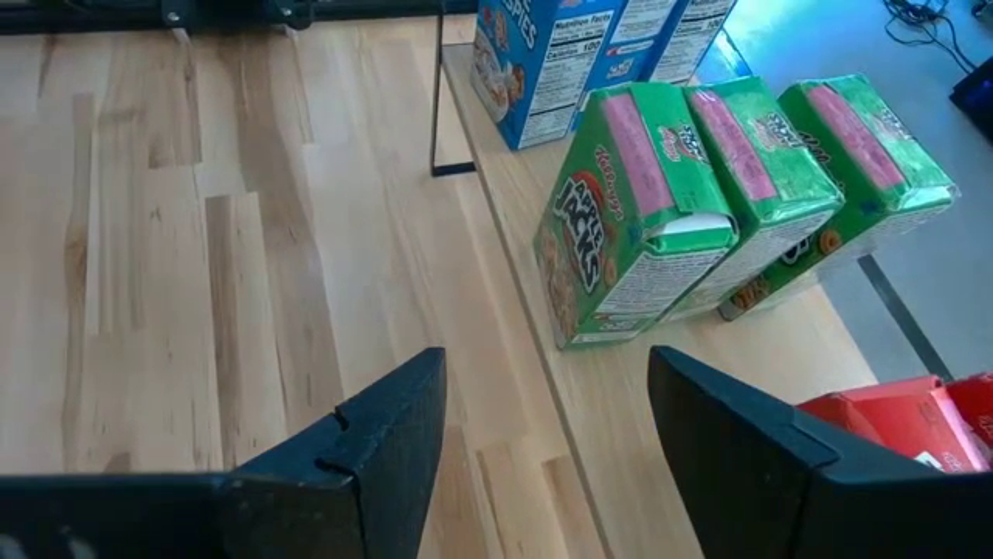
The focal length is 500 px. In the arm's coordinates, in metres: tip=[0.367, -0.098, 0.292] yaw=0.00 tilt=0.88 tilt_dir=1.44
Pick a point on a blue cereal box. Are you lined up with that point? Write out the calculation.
Blue cereal box: pixel (539, 36)
Going straight down, the gripper lands at: (455, 501)
Error right in the picture ≈ 0.016 m
Error up in the picture ≈ 0.200 m
Picture right, in the arm's axes = (cos(yaw), sin(yaw)) = (cos(0.00), sin(0.00)) = (1.000, 0.000)
Picture up, in the arm's axes = (-sin(yaw), cos(yaw)) = (0.000, 1.000)
Move = error right × picture right + error up × picture up = 0.016 × (1.000, 0.000) + 0.200 × (0.000, 1.000) = (0.016, 0.200) m
Target = tip + move = (0.367, -0.098) + (0.016, 0.200) = (0.383, 0.102) m
Length of the move = √(0.016² + 0.200²) = 0.201 m
Lined up (within 0.02 m)? 0.201 ≥ 0.02, so no
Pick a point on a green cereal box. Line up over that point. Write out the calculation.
Green cereal box: pixel (636, 230)
Going straight down, the gripper lands at: (455, 501)
Error right in the picture ≈ 0.043 m
Error up in the picture ≈ 0.065 m
Picture right, in the arm's axes = (cos(yaw), sin(yaw)) = (cos(0.00), sin(0.00)) = (1.000, 0.000)
Picture up, in the arm's axes = (-sin(yaw), cos(yaw)) = (0.000, 1.000)
Move = error right × picture right + error up × picture up = 0.043 × (1.000, 0.000) + 0.065 × (0.000, 1.000) = (0.043, 0.065) m
Target = tip + move = (0.367, -0.098) + (0.043, 0.065) = (0.410, -0.033) m
Length of the move = √(0.043² + 0.065²) = 0.078 m
Lined up already (within 0.02 m)? 0.078 ≥ 0.02, so no
